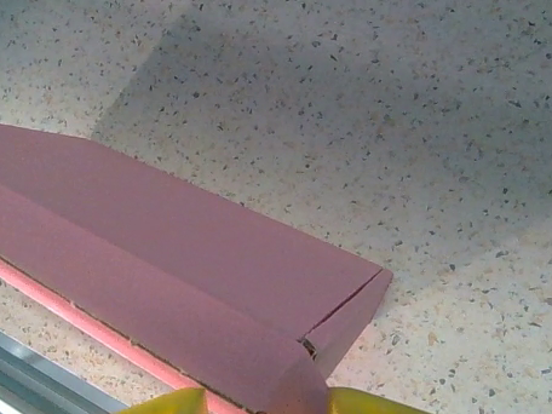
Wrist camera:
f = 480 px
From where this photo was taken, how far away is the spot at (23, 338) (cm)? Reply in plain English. In camera coordinates, the spot at (23, 338) has a depth of 30.7 centimetres.
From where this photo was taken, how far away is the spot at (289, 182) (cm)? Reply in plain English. In camera coordinates, the spot at (289, 182) has a depth of 24.6 centimetres.
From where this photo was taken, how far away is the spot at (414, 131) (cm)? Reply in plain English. In camera coordinates, the spot at (414, 131) has a depth of 22.6 centimetres.
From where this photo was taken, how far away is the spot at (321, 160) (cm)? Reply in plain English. In camera coordinates, the spot at (321, 160) has a depth of 24.1 centimetres.
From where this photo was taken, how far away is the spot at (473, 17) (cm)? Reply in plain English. In camera coordinates, the spot at (473, 17) has a depth of 21.9 centimetres.
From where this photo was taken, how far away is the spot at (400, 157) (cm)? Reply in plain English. In camera coordinates, the spot at (400, 157) has a depth of 22.7 centimetres.
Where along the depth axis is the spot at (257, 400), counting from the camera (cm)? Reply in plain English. Looking through the camera, the spot at (257, 400) is about 8.6 centimetres away.
